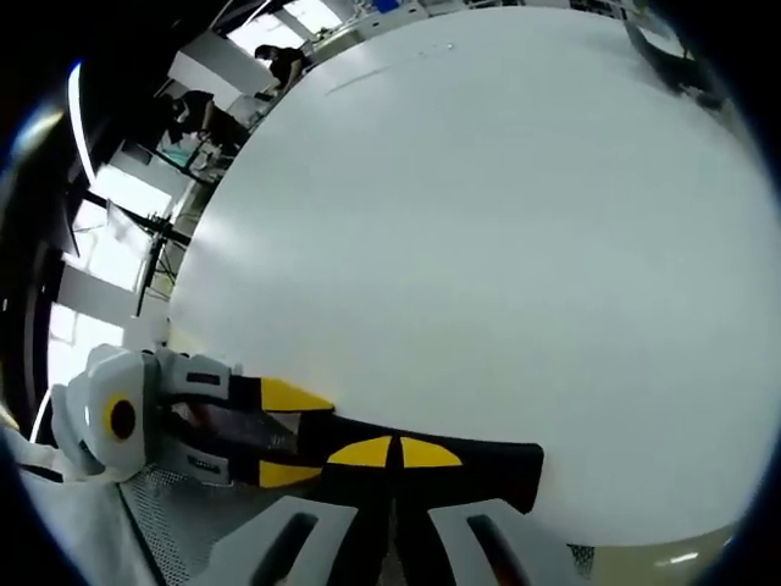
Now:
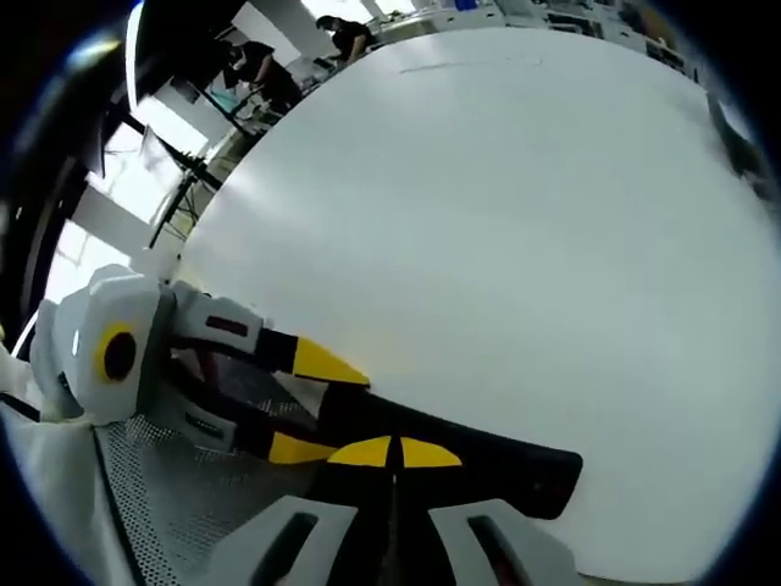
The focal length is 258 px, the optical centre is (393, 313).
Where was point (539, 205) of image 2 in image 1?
[468, 197]
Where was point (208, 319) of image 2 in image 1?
[187, 375]
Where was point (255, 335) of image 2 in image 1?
[226, 382]
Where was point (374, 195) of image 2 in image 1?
[317, 227]
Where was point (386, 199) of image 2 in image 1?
[328, 229]
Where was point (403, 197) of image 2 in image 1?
[342, 223]
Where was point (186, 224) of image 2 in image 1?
[166, 284]
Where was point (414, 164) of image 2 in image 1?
[348, 186]
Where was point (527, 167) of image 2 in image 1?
[453, 160]
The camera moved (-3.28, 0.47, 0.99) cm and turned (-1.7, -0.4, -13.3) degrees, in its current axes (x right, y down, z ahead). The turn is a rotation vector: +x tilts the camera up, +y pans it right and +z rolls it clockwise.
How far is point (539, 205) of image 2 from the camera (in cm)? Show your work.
In image 1: (468, 197)
Lens distortion: too large to triangulate
Depth: about 15.0 cm
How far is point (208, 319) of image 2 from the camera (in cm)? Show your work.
In image 1: (187, 375)
Lens distortion: too large to triangulate
Depth: about 10.1 cm
